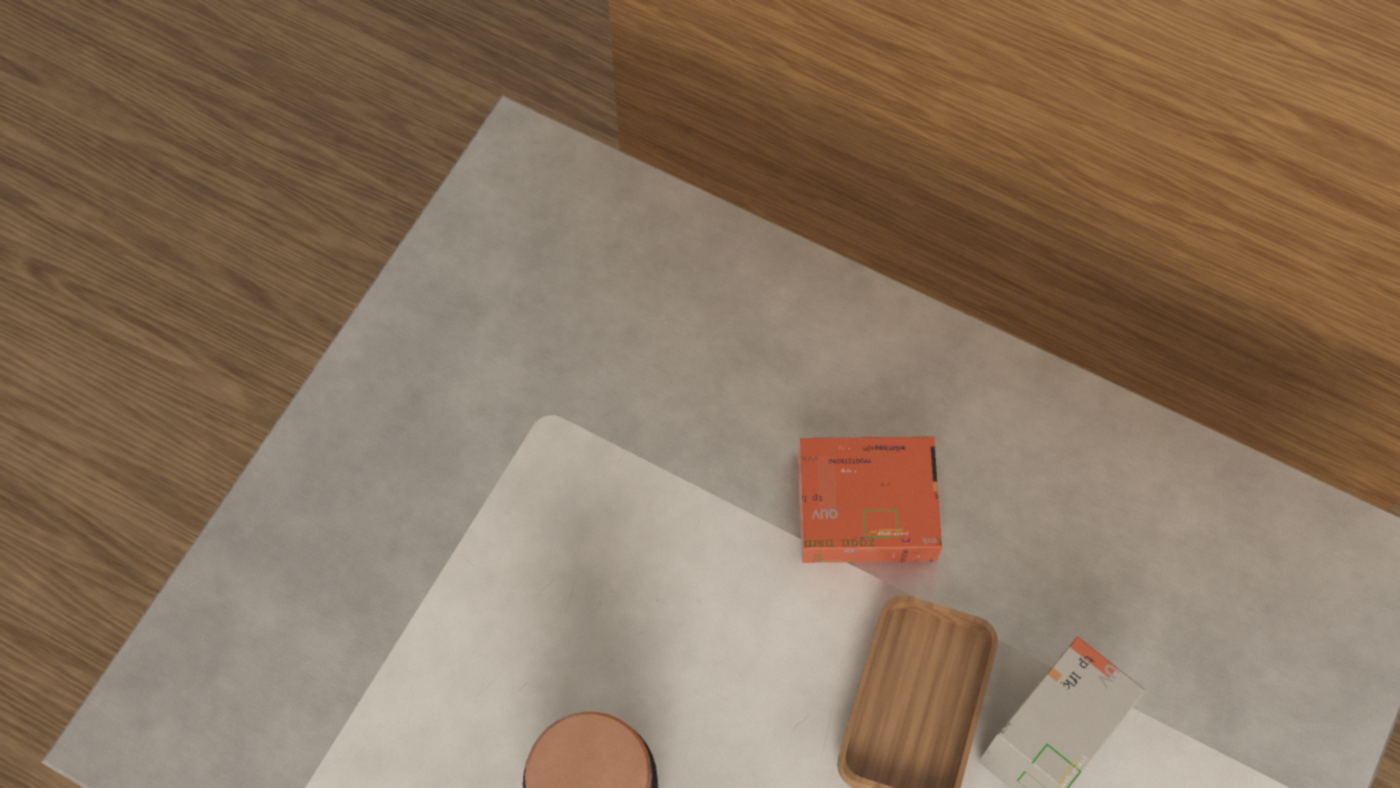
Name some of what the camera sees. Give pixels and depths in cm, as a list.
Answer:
- box [1062,721]: 99.6 cm

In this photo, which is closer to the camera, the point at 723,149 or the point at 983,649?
the point at 983,649

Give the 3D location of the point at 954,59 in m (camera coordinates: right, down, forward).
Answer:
(0.178, -0.234, 1.234)

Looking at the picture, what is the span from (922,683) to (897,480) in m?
0.13

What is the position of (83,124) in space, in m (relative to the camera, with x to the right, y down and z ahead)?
(-0.784, -0.343, 2.238)

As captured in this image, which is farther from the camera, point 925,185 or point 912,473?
point 925,185

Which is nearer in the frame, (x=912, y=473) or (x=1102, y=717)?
(x=1102, y=717)

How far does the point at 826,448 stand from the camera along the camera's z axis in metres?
1.11

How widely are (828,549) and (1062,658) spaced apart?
160 millimetres

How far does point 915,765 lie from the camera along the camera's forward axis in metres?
1.06

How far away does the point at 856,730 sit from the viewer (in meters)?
1.06

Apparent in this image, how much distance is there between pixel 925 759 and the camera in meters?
1.06

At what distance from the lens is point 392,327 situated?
117.7cm

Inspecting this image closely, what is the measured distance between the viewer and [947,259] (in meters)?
1.47

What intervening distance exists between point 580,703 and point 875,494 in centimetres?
22.3

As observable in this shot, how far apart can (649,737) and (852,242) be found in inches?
23.49

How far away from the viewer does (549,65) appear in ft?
7.46

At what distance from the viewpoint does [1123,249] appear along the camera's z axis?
1.33 m
